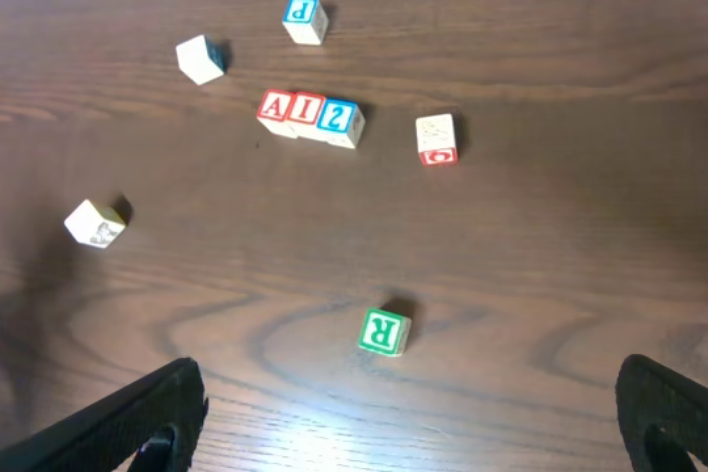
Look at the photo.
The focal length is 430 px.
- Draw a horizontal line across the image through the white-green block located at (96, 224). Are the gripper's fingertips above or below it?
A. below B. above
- A. below
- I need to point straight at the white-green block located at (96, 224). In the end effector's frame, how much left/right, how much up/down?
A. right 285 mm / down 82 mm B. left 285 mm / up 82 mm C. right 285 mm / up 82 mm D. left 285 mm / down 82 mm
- D. left 285 mm / down 82 mm
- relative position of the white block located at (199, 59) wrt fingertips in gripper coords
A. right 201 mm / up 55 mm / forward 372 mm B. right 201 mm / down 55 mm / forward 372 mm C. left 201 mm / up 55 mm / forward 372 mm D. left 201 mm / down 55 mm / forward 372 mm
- C. left 201 mm / up 55 mm / forward 372 mm
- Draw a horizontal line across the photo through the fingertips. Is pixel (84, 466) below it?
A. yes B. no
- A. yes
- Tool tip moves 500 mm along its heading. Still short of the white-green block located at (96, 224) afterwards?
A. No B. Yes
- A. No
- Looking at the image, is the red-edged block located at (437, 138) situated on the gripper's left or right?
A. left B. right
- B. right
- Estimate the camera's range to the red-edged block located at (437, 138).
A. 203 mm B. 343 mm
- B. 343 mm
